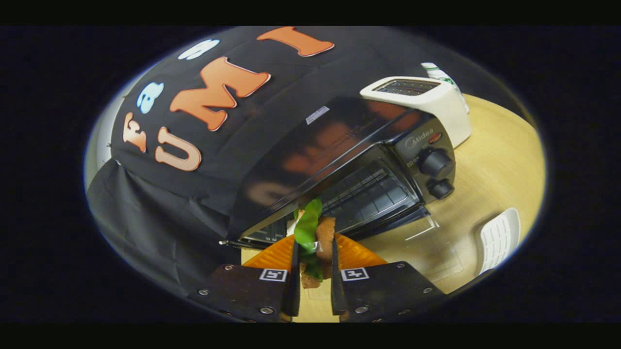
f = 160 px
How much farther off is the surface at [238, 234] than the orange plate located at [356, 255]? Round it.
=> roughly 12 centimeters
